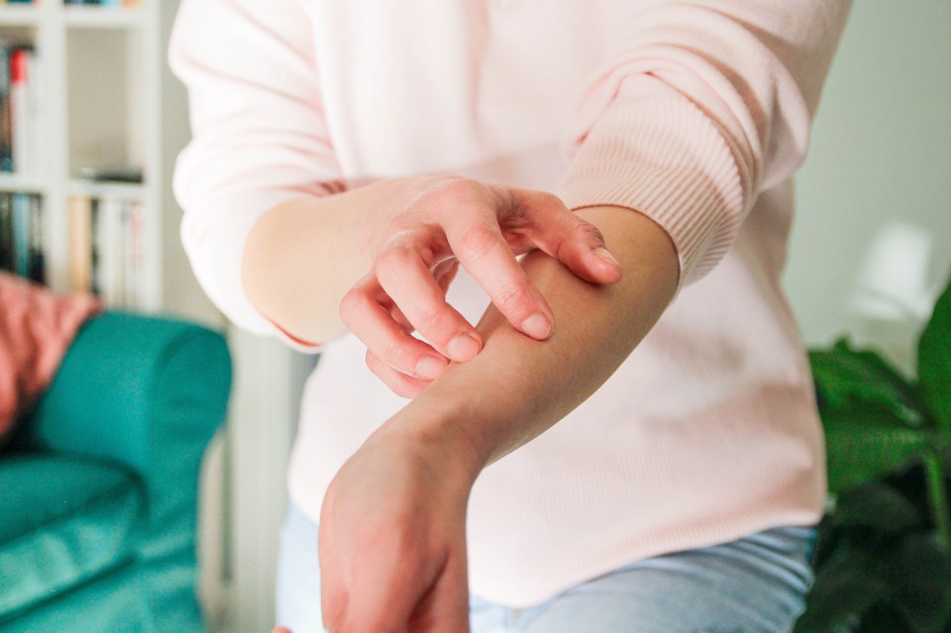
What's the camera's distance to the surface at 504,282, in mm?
712
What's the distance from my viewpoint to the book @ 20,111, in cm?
190.6
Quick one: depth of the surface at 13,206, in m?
1.962
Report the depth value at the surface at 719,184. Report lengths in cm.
81.6
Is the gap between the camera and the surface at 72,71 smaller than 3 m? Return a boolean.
True
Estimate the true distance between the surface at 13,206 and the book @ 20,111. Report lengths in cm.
15.2
